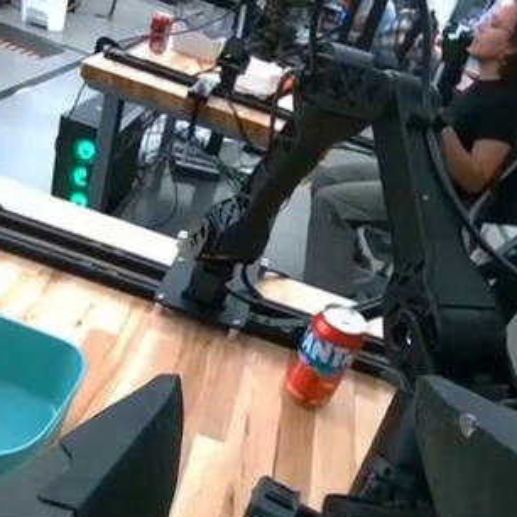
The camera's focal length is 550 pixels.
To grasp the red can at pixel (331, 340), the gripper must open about 6.2 centimeters.
